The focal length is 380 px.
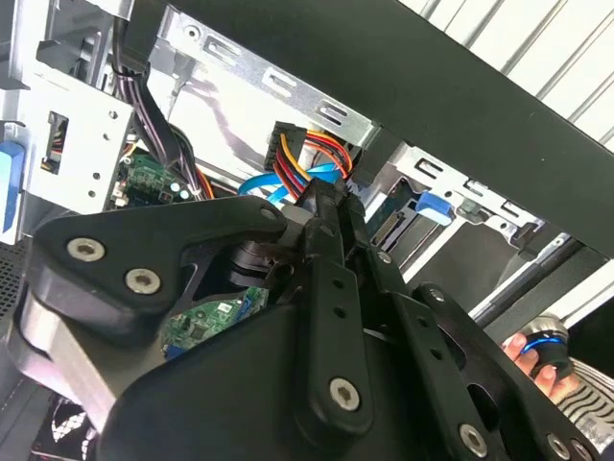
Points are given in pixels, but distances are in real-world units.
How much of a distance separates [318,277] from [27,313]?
0.060m

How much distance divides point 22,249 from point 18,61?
0.224 meters

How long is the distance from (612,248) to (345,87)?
0.146m

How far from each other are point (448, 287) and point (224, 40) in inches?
8.38

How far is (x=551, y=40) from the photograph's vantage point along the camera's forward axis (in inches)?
11.37

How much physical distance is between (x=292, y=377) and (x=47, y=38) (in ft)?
0.485

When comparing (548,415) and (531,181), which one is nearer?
(548,415)

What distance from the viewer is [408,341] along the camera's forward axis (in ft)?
0.293

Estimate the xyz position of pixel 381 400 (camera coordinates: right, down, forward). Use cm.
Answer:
(1.5, 3.5, 7.7)

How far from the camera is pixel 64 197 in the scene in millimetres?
169

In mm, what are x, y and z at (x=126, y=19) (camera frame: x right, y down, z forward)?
(-61, -70, 127)

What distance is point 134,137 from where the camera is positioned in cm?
27.5

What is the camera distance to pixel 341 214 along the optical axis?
155mm

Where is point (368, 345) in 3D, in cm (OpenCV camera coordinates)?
(1.5, 2.9, 9.2)

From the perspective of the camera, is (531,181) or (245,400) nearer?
(245,400)

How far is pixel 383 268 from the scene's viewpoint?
0.415 ft

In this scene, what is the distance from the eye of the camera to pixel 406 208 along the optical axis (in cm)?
18.7

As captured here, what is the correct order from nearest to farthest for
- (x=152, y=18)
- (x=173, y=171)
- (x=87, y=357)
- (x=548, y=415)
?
(x=87, y=357) < (x=548, y=415) < (x=152, y=18) < (x=173, y=171)

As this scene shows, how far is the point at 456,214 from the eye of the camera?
0.185m

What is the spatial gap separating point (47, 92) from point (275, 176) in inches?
4.25

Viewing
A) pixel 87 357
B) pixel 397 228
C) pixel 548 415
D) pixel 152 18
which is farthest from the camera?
pixel 397 228

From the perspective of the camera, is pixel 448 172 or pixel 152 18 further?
pixel 448 172

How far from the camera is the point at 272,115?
316 mm
